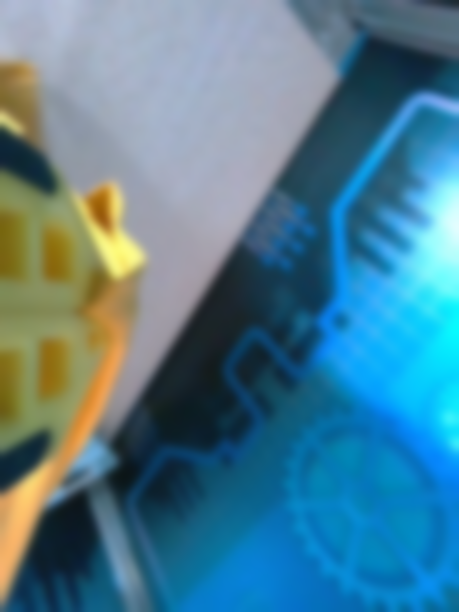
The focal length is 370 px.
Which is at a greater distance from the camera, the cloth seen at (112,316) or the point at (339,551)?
point at (339,551)
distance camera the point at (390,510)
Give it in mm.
533
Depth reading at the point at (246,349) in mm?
741
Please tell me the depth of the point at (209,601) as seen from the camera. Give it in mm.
732
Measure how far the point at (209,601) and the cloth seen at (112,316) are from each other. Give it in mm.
871
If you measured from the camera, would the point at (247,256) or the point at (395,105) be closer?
point at (395,105)
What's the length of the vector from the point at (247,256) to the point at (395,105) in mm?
362
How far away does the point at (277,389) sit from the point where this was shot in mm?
683
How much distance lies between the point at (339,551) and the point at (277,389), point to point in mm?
268
